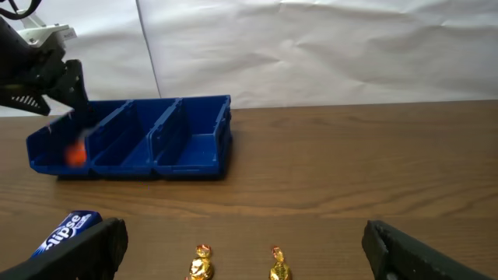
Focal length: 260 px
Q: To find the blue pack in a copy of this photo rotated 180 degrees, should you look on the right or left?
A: Right
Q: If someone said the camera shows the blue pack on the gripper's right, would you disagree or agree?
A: Disagree
